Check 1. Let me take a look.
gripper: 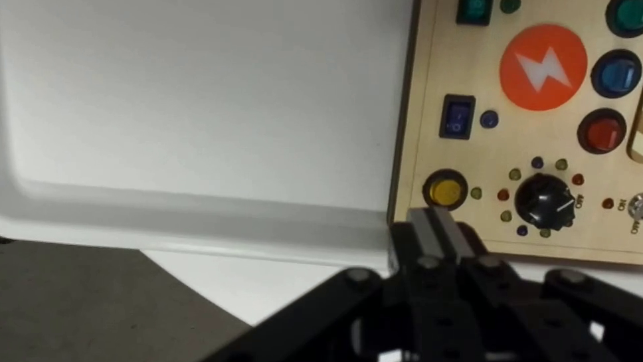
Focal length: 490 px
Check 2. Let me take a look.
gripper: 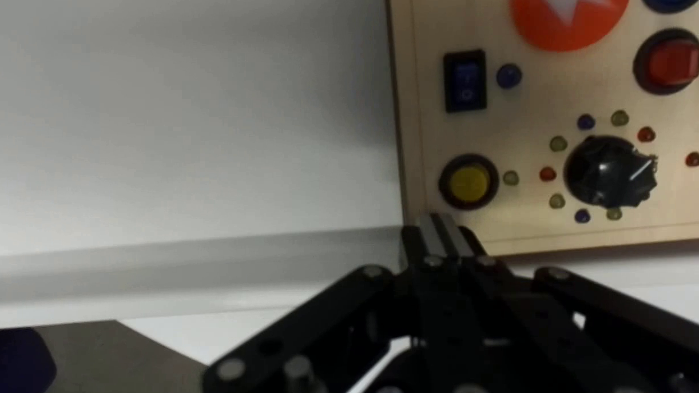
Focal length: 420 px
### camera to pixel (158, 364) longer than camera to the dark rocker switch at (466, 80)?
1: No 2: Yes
2

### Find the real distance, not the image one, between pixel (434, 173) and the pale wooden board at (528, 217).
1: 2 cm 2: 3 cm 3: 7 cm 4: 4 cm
4

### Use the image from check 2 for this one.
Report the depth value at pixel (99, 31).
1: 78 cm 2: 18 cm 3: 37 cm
2

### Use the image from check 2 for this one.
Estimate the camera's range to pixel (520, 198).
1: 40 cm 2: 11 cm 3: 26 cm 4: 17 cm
4

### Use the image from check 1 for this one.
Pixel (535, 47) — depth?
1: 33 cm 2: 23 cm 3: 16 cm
2

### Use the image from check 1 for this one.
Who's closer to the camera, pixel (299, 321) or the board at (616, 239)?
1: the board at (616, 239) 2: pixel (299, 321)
2

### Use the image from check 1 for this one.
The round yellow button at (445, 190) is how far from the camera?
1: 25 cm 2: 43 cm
1

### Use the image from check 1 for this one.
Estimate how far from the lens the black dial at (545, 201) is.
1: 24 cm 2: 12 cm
1

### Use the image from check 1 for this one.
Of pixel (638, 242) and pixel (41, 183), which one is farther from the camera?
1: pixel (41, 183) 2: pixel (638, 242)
1

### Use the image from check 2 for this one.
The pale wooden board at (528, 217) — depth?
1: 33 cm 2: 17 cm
2

